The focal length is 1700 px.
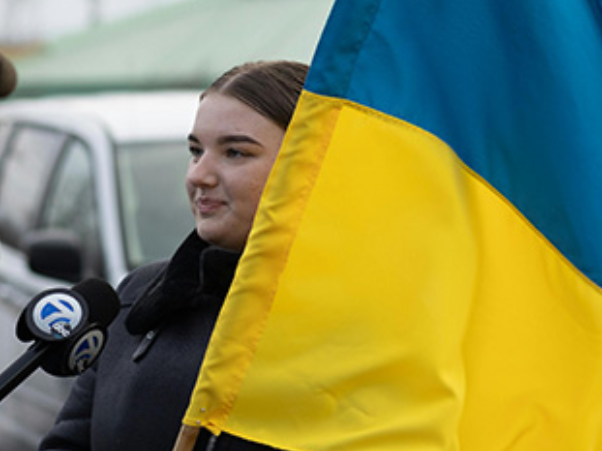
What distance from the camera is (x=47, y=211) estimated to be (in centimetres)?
808

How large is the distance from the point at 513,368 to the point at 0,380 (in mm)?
992

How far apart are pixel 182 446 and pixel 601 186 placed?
95 cm

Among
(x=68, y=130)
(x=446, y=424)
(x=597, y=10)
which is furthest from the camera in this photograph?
(x=68, y=130)

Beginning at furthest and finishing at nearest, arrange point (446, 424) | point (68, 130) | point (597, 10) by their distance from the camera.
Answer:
point (68, 130)
point (597, 10)
point (446, 424)

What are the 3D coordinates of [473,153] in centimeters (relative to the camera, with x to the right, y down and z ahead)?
(32, -13, 315)

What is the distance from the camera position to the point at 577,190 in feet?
10.3

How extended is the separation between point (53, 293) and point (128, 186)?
481 centimetres

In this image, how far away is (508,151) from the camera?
10.4ft

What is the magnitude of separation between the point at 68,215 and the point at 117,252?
2.56 feet

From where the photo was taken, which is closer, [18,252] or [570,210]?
[570,210]

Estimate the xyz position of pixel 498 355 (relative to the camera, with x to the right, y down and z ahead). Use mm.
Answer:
(352, 231, 3049)

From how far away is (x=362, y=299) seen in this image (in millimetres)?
2850

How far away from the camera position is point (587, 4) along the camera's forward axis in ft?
10.9

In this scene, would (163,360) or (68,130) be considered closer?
(163,360)

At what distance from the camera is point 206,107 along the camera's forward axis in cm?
310

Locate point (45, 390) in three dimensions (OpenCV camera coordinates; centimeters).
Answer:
(-111, 71, 733)

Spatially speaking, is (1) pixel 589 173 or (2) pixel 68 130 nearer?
(1) pixel 589 173

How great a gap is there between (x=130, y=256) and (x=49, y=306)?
4438mm

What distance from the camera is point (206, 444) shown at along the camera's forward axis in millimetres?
2828

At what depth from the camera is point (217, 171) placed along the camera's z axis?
3055 millimetres

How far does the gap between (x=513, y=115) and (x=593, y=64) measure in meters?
0.18

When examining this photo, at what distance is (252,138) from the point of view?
307 cm
